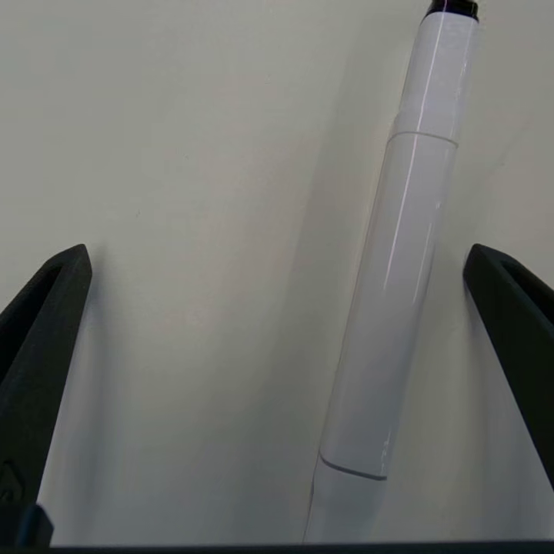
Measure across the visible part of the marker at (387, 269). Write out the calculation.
Real size ≈ 1.6 cm
Edge pixels: (359, 264), (429, 278)
Apparent size = √((429 - 359)² + (278 - 264)²) = 71 px
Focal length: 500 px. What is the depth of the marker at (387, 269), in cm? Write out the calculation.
Depth = focal length · real size / apparent size = 500 · 1.6 / 71 = 11.3 cm
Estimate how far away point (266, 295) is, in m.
0.133
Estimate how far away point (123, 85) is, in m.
0.139
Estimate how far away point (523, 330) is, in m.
0.095
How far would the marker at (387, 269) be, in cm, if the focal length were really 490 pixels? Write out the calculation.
Depth = focal length · real size / apparent size = 490 · 1.6 / 71 = 11.0 cm
